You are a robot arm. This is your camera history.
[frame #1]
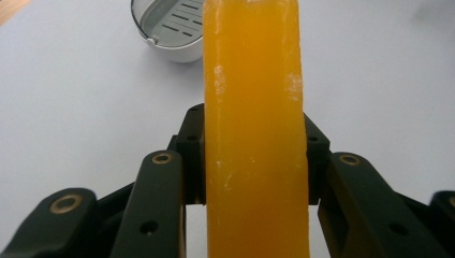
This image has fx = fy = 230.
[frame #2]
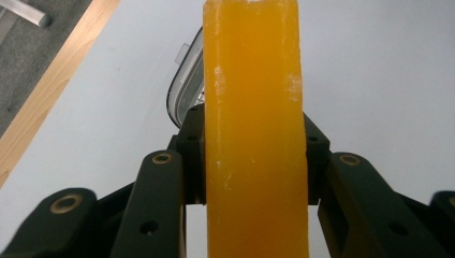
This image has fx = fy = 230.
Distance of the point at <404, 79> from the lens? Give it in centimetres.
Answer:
24.4 centimeters.
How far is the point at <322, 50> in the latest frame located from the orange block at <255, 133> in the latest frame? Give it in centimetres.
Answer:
22.9 centimeters.
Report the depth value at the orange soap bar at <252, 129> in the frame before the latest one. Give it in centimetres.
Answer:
7.5 centimeters.
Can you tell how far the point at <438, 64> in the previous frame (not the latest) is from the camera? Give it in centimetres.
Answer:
25.8 centimeters.
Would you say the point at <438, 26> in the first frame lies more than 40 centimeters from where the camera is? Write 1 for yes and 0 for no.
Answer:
0
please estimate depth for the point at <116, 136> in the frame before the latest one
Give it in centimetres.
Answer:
23.7 centimeters.
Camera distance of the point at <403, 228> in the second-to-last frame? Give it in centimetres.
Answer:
5.1 centimeters.
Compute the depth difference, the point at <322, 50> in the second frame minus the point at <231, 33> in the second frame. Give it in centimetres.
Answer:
18.4 centimeters.
